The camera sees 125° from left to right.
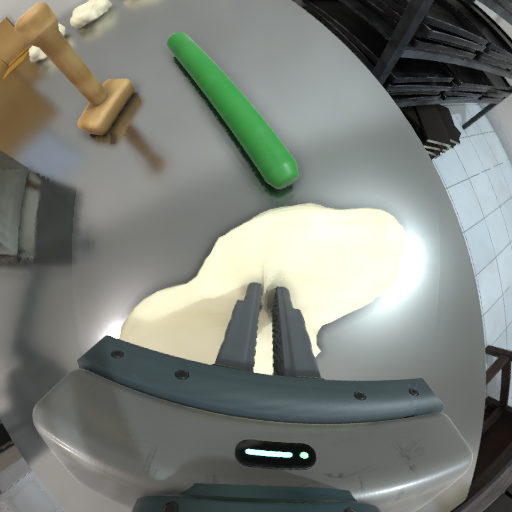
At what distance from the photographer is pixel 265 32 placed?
0.246m

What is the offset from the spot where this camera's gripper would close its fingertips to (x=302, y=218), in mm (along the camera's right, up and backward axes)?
(33, 70, -4)

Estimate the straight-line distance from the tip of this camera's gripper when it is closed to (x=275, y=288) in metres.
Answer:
0.011

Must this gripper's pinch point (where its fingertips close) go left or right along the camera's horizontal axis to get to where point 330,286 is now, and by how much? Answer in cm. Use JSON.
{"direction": "right", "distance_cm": 5.8}

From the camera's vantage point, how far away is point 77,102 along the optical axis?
24.1 cm

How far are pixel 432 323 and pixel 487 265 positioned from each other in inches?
63.93

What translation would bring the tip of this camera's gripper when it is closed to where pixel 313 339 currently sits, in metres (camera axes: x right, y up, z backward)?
(0.043, -0.040, 0.004)

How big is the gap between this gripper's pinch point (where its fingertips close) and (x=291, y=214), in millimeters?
78

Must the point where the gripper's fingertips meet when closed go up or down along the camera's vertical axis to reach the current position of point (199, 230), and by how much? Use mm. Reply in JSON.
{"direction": "up", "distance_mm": 61}

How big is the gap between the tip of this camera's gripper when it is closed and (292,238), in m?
0.057

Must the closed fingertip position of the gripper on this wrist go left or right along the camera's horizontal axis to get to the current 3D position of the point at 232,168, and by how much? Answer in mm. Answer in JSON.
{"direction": "left", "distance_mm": 33}

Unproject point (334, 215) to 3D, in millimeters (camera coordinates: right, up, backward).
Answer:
(74, 38, -210)

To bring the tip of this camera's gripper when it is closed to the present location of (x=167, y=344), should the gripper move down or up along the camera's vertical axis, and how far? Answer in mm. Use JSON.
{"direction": "down", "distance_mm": 48}

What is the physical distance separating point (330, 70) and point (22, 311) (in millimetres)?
558

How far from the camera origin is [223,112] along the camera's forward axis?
0.206 metres

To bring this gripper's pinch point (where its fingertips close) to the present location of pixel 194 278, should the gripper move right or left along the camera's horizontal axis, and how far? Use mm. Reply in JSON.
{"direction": "left", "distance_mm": 65}

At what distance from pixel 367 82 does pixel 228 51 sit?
0.200 m

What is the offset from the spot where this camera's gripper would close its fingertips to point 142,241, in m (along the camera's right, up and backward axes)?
(-0.126, 0.051, -0.016)

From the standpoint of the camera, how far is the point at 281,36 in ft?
0.804

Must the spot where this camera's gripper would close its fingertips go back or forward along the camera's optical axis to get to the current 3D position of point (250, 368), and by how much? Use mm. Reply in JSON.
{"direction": "back", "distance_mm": 115}
